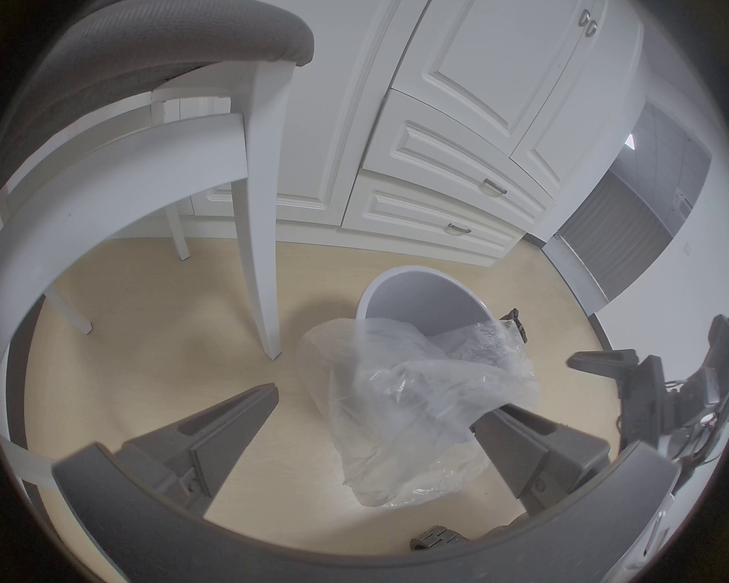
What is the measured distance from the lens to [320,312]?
458 mm

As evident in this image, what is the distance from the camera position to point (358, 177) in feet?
1.40

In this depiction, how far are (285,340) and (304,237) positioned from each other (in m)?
0.31

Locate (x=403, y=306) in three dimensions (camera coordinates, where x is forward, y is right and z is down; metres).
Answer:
(0.313, 0.064, 0.022)

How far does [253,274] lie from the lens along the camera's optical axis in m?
0.17

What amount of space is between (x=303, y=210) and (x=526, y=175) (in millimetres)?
684

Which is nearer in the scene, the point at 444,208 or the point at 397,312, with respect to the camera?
the point at 397,312

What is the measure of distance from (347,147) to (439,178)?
0.24m

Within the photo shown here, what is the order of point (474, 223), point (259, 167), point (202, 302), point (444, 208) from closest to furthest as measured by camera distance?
point (259, 167) → point (202, 302) → point (444, 208) → point (474, 223)

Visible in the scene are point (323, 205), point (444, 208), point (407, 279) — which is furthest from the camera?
point (444, 208)

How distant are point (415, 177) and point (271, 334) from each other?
1.528ft

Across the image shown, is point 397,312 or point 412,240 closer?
point 397,312

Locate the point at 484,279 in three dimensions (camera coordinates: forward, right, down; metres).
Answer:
(0.808, 0.544, -0.057)

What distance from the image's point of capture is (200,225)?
427 mm

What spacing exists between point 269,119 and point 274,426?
0.41 metres

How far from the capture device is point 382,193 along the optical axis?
477 millimetres

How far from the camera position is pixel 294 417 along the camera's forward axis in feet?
1.02

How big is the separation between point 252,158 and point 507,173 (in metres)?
0.66

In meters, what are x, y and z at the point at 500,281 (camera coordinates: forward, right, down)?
(0.867, 0.684, -0.056)

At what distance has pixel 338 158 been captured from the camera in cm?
38.2

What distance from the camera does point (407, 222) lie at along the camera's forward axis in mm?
573

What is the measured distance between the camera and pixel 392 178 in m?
0.44

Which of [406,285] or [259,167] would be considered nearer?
[259,167]
